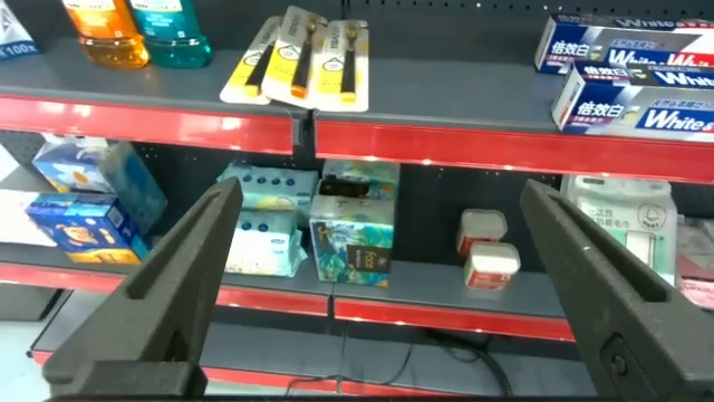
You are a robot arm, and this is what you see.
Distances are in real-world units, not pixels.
Q1. dist the point at <415, 85> to the point at <560, 370>? Roughly is fine.
A1. 919 mm

Q2. From the camera's point of view, is the point at <560, 370> or the point at <686, 336> farther away?
A2. the point at <560, 370>

Q3. what is the distance from camera to the point at <158, 64> minus the distance to the point at <691, 321>
Roughly is fine.
A3. 378 mm

Q4. Measured from the camera, is the point at <248, 160> farther than the point at <555, 35>? Reply YES or NO.
A4. YES

Q5. Tell me the distance from the viewpoint to the point at <415, 85>. Roughly is fine.
A5. 429 mm

